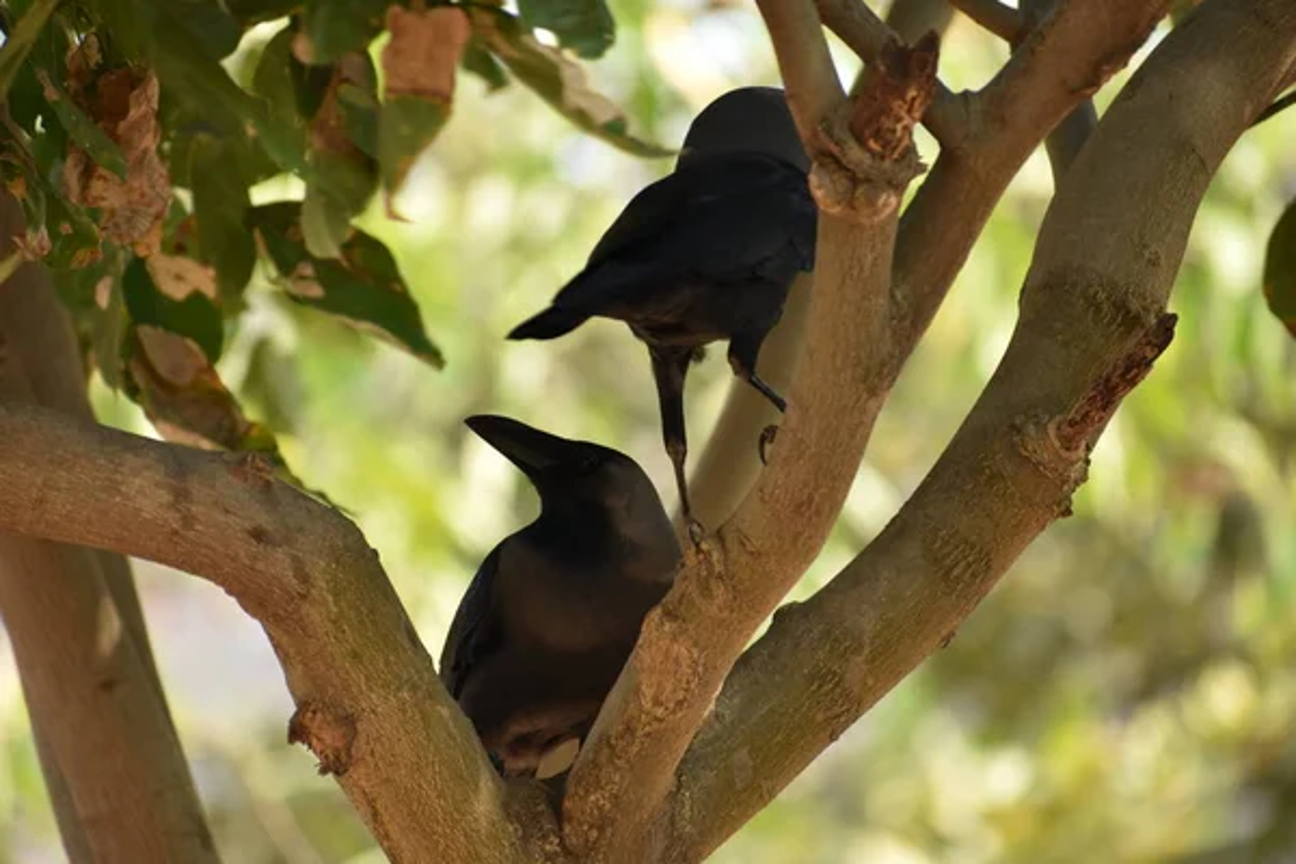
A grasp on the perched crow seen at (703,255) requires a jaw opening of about 0.1 m.
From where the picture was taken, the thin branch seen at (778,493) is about 1.4 m away.
